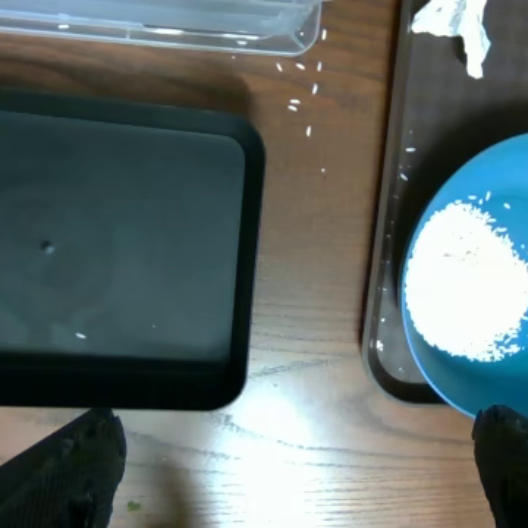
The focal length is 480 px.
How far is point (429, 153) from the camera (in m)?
0.334
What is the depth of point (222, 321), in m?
0.331
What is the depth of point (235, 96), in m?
0.310
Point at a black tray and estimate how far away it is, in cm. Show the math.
Location: (43, 219)
Edge pixels: (37, 405), (43, 96)
Size in pixels = √((43 - 37)² + (405 - 96)²) = 309 px
Real size ≈ 18.7 cm
Distance from the camera = focal length · real size / size in pixels = 480 · 18.7 / 309 = 29.0 cm
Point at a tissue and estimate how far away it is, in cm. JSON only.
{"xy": [453, 24], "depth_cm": 32.1}
